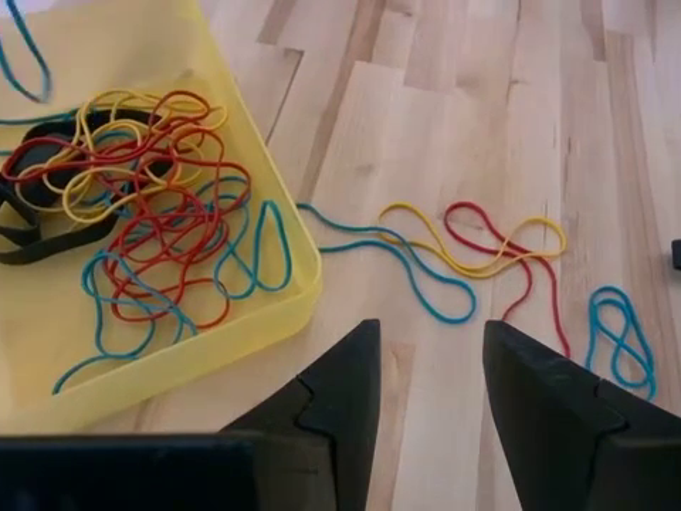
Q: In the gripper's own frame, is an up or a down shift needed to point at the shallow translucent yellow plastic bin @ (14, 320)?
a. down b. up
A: a
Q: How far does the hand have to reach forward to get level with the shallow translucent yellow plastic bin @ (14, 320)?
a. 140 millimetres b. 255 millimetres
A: a
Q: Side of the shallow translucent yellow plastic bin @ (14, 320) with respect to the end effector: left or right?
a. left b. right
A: a
